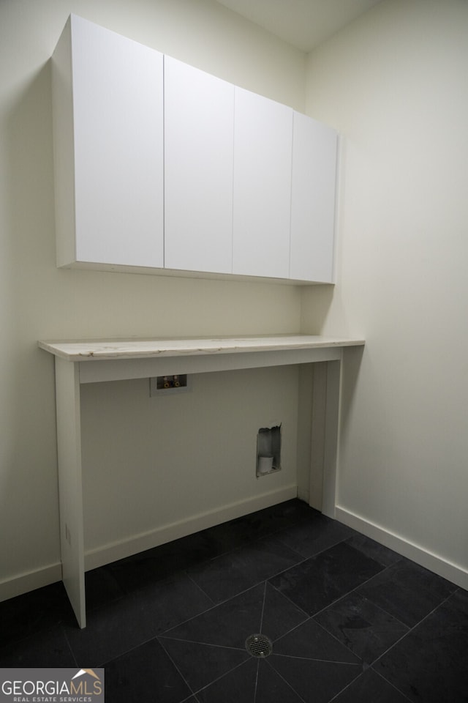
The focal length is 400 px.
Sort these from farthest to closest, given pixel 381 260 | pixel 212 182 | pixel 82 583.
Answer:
pixel 381 260, pixel 212 182, pixel 82 583

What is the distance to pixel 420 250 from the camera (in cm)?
184

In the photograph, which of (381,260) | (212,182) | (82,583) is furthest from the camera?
(381,260)

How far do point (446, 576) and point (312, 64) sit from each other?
9.08ft

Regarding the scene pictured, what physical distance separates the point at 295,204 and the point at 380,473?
144 cm

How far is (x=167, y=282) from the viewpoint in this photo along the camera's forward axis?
1918 mm

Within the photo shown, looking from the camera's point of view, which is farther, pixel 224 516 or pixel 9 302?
pixel 224 516

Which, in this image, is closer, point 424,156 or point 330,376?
point 424,156

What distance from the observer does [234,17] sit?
202 cm

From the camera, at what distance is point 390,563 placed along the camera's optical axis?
1893 mm

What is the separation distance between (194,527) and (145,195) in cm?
162

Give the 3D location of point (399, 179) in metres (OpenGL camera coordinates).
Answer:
(0.80, 0.82, -1.92)

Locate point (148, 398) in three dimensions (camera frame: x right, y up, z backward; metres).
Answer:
(-0.40, -0.22, -1.90)

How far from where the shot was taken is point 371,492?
2.11 m

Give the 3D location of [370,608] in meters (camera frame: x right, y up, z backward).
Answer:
(0.54, -1.02, -1.59)

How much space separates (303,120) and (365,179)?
43cm

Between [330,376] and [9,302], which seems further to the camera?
[330,376]

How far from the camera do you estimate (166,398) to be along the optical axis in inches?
77.0

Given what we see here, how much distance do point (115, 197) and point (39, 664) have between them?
63.1 inches

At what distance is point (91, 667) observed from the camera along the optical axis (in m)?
1.29

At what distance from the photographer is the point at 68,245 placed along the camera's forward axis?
1474 mm

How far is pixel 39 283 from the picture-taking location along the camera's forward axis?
1600 mm

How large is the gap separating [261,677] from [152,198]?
1.70m
